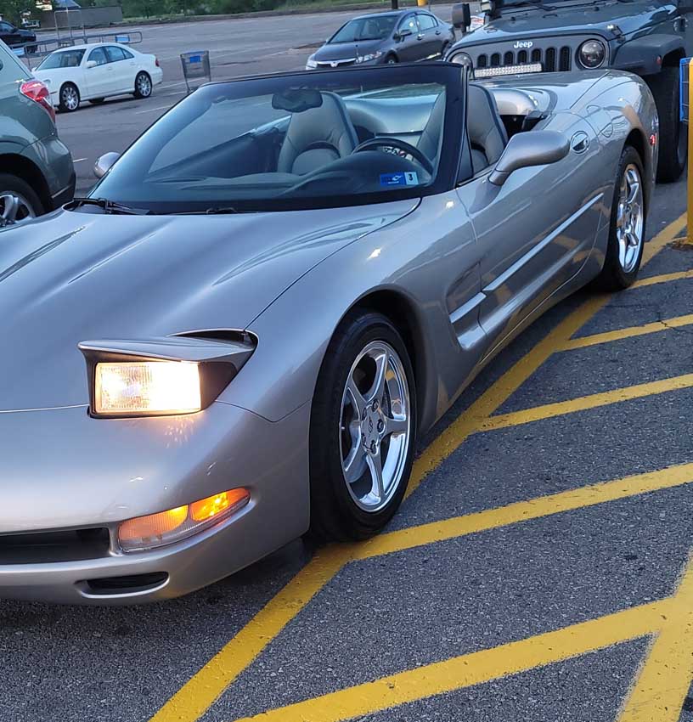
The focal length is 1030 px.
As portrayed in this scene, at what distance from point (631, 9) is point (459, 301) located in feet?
18.5

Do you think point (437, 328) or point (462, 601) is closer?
point (462, 601)

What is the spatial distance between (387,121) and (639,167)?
1.93 meters

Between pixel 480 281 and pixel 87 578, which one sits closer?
pixel 87 578

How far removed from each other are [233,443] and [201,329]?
372mm

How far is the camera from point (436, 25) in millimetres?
22594

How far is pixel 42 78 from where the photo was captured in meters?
21.5

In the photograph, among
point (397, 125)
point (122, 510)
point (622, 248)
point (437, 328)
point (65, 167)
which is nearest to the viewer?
point (122, 510)

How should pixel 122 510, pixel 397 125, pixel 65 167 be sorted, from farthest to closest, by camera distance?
1. pixel 65 167
2. pixel 397 125
3. pixel 122 510

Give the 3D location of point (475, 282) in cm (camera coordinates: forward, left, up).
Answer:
(374, -47, 29)

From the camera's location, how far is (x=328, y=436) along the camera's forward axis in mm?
2879

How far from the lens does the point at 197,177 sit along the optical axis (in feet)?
13.2

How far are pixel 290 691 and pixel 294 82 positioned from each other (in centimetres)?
270

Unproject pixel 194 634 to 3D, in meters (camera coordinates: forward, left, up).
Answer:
(2.86, 0.42, -0.76)

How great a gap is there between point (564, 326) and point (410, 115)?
5.13 feet

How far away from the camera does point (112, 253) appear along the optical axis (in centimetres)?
339

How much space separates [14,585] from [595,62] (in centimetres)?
652

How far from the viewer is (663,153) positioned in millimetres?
8102

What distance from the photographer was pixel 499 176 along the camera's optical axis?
4.00 meters

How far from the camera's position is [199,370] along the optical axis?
2.62m

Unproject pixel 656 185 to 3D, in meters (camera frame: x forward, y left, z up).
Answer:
(8.28, -2.49, 1.41)

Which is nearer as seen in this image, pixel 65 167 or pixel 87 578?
pixel 87 578

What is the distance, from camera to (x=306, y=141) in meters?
4.14
